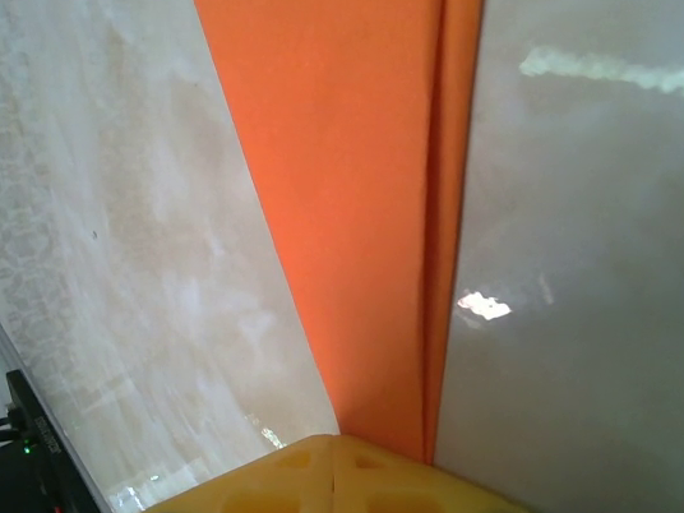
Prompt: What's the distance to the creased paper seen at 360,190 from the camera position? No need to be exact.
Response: Approx. 0.07 meters

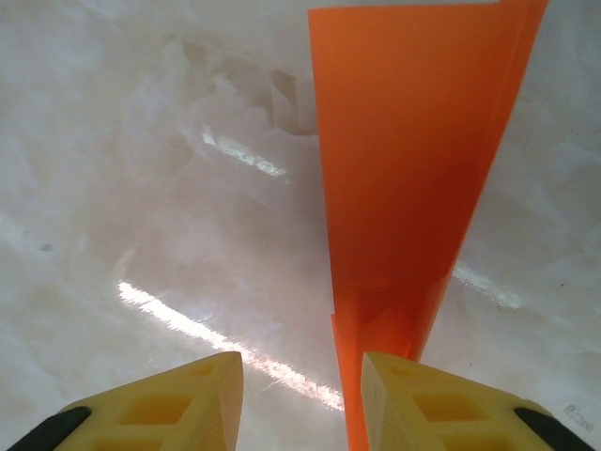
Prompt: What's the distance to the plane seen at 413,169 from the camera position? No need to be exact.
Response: Approx. 0.14 meters

